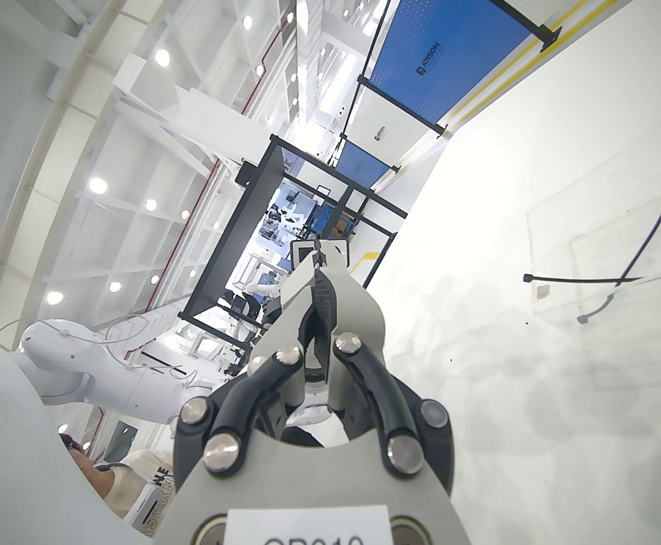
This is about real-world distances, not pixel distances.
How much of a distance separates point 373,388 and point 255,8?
5.049 m

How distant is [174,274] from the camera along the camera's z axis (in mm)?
4427

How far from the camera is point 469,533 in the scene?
148mm

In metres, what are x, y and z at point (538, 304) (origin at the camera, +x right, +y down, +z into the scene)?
(0.175, 0.024, 0.191)

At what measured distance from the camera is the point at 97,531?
9.91 inches

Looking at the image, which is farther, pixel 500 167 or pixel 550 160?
pixel 500 167

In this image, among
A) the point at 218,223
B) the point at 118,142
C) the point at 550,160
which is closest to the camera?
the point at 550,160

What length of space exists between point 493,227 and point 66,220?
3.710 m

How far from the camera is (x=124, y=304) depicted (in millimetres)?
4039

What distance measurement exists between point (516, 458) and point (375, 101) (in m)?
2.513

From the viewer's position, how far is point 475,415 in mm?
194

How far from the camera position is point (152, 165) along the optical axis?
331.8cm

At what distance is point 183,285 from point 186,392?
510.7 cm

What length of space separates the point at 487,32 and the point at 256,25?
3.653m

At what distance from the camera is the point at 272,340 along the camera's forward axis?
94 mm

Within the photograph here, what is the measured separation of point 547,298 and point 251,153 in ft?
10.495

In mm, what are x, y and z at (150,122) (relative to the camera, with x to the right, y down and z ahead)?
(-2029, -1823, 2876)

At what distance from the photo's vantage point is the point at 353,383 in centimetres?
7.9

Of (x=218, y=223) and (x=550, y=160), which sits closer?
(x=550, y=160)

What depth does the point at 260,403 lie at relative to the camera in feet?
0.229

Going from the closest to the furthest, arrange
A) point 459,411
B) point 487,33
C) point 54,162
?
point 459,411 → point 487,33 → point 54,162

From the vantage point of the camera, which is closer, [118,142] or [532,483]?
[532,483]

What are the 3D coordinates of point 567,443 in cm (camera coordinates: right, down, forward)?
(14.1, 9.6, 12.8)
